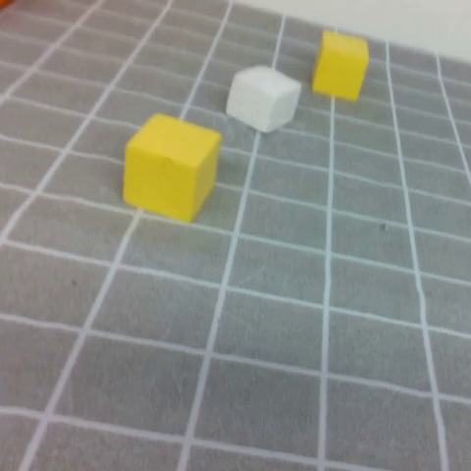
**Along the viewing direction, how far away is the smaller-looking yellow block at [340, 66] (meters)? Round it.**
about 0.45m

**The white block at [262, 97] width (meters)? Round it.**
about 0.05m

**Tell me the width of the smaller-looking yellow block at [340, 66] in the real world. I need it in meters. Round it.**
about 0.04m

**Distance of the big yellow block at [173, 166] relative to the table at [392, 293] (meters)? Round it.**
about 0.13m

